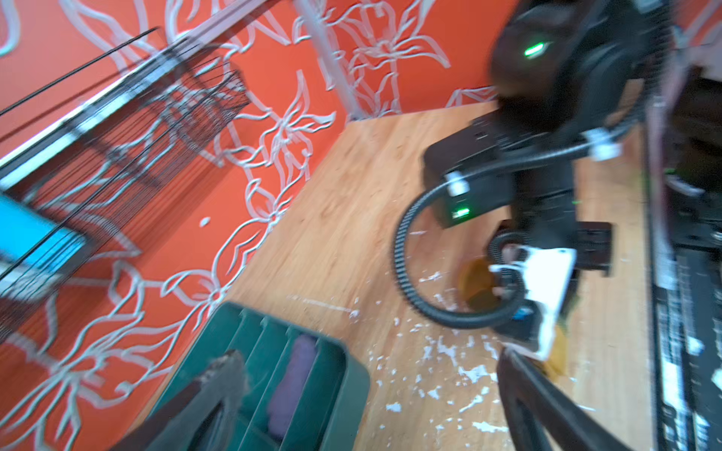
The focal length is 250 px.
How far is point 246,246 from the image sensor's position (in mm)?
674

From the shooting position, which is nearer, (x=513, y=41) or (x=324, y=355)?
(x=513, y=41)

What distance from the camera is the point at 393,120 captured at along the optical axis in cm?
75.4

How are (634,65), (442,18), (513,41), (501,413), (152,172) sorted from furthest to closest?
(442,18) → (152,172) → (501,413) → (513,41) → (634,65)

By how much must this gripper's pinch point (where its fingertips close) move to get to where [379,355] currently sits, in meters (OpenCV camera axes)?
(0.020, 0.137, 0.273)

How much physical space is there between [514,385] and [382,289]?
1.160ft

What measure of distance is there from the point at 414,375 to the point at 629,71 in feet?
1.128

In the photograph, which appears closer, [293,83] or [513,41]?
[513,41]

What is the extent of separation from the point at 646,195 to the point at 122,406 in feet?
3.154

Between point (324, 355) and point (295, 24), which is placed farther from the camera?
point (295, 24)

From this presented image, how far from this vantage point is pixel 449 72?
67.9 centimetres

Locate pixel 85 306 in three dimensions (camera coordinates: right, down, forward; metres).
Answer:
(-0.508, 0.150, 0.455)

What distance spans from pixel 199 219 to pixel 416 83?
669mm

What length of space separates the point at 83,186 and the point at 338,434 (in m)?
0.549

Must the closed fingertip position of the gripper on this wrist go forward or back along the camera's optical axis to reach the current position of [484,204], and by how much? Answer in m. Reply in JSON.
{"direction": "forward", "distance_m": 0.115}

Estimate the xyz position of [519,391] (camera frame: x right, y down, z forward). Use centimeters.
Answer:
(4.8, 5.2, 8.0)

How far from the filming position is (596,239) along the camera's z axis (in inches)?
8.87

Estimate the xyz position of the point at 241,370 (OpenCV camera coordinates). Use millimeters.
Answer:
(-48, 54, 96)

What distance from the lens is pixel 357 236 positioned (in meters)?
0.532

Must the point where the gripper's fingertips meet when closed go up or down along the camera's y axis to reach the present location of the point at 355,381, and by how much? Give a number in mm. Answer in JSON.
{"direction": "down", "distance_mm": 133}

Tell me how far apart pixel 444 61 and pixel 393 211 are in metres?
0.421

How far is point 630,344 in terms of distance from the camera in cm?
26.2

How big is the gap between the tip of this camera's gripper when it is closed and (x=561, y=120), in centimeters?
18.7

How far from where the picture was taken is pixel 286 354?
0.357 m

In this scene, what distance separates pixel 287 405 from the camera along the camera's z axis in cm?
32.0

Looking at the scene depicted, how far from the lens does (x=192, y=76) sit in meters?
0.531

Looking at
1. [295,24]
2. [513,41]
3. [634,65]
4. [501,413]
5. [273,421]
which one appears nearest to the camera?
[634,65]
